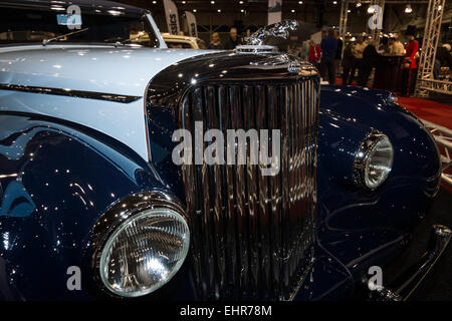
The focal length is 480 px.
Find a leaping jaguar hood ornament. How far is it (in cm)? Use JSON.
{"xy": [265, 34], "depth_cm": 140.2}
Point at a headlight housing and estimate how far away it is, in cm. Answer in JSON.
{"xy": [142, 246], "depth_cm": 97.8}
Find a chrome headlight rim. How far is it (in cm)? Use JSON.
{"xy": [123, 221], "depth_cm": 93.7}
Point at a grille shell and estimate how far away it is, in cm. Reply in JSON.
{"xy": [249, 200], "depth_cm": 118.5}
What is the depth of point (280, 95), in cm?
117.7
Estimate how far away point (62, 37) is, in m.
1.754
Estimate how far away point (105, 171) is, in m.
1.029
